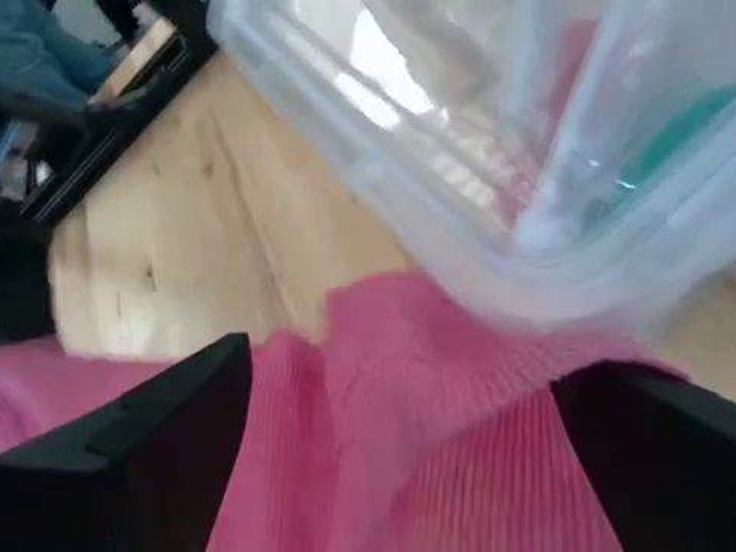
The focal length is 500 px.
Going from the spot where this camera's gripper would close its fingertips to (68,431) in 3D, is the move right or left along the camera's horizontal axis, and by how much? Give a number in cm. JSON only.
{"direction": "left", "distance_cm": 4.7}

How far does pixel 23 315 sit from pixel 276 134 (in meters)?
0.28

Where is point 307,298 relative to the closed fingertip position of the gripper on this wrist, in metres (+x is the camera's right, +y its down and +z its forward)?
(-0.053, -0.002, 0.253)

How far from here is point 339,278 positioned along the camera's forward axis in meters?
0.35

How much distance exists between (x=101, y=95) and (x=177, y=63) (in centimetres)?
17.0

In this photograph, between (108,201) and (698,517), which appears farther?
(108,201)

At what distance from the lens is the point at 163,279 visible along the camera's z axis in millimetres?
468

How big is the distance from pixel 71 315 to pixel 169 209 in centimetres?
17.3

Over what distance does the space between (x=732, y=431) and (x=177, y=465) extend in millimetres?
74

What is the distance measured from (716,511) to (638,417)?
0.02 metres

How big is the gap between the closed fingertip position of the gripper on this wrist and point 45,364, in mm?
177

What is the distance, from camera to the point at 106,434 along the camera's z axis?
0.202ft

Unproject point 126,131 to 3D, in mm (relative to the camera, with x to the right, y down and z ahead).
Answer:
(-290, -174, 586)

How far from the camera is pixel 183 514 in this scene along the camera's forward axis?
0.07 m

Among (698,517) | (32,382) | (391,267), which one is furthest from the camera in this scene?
(391,267)

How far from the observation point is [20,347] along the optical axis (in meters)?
0.20

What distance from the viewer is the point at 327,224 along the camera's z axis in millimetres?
374

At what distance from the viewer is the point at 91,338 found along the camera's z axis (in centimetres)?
50.6

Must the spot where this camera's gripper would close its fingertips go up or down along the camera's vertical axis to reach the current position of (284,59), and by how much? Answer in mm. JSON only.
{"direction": "up", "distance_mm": 106}

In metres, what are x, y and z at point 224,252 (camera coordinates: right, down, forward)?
(-0.126, -0.021, 0.432)

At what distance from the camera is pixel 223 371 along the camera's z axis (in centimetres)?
8.5

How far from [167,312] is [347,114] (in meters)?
0.34

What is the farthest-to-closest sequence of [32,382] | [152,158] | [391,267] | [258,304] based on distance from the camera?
[152,158]
[258,304]
[391,267]
[32,382]

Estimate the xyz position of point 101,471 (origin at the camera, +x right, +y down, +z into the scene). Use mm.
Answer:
(-29, 21, 53)

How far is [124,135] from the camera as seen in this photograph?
1.930 feet

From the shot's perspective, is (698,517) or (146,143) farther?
(146,143)
